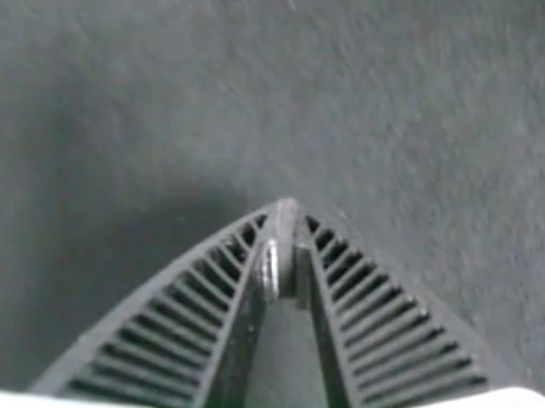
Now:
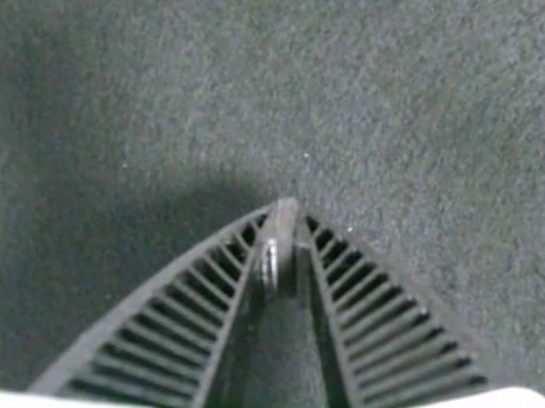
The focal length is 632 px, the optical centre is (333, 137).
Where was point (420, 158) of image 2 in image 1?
[440, 216]
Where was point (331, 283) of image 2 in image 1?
on the gripper
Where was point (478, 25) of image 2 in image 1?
[493, 103]
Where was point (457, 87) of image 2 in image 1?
[473, 154]
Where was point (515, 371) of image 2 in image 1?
out of view
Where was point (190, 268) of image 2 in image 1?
on the gripper
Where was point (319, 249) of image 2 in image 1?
on the gripper
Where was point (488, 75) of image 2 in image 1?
[500, 145]
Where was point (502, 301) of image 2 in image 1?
[514, 347]
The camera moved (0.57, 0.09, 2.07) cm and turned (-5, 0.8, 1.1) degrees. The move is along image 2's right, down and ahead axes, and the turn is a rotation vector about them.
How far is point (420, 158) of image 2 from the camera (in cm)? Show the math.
Same point in image 1: (440, 216)
Lens distortion: small
Corrected for the turn = (440, 216) rotated by (5, -0.8, -1.1) degrees = (431, 158)
Disparity in x = 431 - 420 = 11 px
Pixels from centre = 431 - 333 = 98 px
Depth = (focal length * move right - pixels from centre * move ahead) / disparity = (632 * 0.57 - 98 * 2.07) / 11 = (360.24 - 202.86) / 11 = 157.38 / 11 = 14.3 cm
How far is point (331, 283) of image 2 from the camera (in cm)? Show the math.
Same point in image 1: it moves with the camera, so can't triangulate
Depth ≈ 10.7 cm
